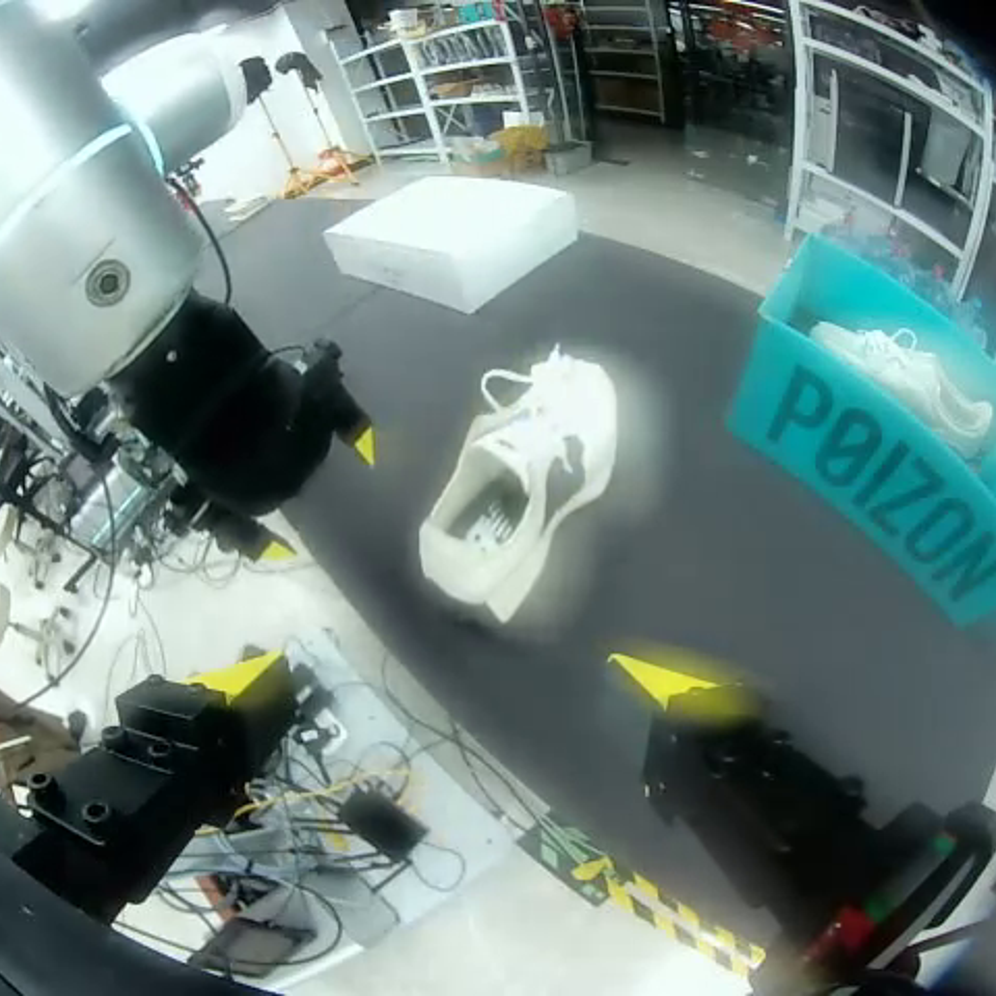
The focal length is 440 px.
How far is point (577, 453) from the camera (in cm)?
37.7
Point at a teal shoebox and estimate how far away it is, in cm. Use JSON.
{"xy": [814, 430], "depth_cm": 30.4}
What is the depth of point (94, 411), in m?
1.746
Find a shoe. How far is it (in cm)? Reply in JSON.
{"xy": [538, 455], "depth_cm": 33.3}
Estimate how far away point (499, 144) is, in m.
2.327
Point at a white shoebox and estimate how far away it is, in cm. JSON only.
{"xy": [451, 239], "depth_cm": 55.6}
